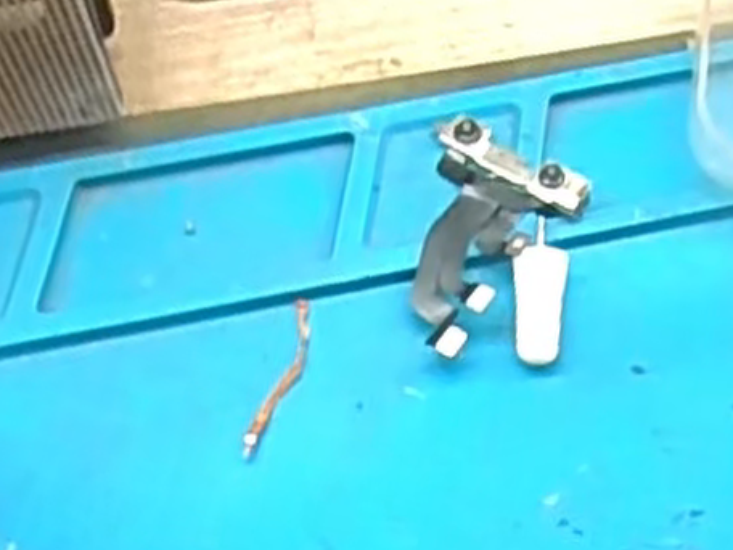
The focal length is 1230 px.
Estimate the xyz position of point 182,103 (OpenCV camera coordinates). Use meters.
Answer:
(-0.041, -0.038, 0.286)

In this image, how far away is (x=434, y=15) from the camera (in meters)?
0.294

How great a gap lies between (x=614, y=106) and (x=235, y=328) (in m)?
0.096

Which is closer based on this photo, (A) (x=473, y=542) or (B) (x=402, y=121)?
(A) (x=473, y=542)

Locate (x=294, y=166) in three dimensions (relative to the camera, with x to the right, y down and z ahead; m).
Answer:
(-0.015, -0.023, 0.268)

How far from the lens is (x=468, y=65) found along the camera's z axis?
0.284 m

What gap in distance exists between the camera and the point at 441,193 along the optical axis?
263mm

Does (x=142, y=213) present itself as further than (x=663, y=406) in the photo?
Yes

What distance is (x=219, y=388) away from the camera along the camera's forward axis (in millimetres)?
247

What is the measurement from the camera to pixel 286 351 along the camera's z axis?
0.250 metres

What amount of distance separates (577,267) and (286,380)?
0.064m

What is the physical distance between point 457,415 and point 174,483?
0.056m

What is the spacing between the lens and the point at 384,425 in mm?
243

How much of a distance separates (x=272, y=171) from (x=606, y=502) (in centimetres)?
10.0

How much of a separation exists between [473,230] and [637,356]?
0.043 meters

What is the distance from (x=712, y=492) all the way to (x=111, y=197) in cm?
13.9

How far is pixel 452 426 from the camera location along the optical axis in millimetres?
243

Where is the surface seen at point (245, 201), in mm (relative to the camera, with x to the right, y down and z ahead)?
(-25, -15, 266)

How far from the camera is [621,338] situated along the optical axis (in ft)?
0.811

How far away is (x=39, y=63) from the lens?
256 millimetres
